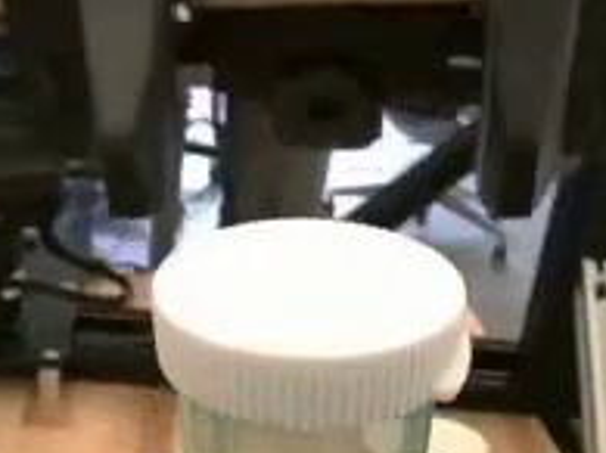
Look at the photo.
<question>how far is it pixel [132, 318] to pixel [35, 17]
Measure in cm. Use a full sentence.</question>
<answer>Taking depth into account, pixel [132, 318] and pixel [35, 17] are 49.3 centimetres apart.</answer>
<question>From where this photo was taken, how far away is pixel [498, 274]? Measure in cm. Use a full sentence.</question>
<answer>From the viewpoint of this photo, pixel [498, 274] is 331.4 centimetres away.</answer>
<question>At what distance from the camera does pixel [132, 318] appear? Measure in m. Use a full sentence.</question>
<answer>The distance between the lens and pixel [132, 318] is 0.652 metres.</answer>
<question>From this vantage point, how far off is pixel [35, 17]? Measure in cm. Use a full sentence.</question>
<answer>The camera sees pixel [35, 17] at a depth of 17.3 centimetres.</answer>
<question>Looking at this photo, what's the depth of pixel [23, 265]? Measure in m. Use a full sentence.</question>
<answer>In this image, the depth of pixel [23, 265] is roughly 0.681 metres.</answer>
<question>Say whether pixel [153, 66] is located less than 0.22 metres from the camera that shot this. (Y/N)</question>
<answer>Y</answer>
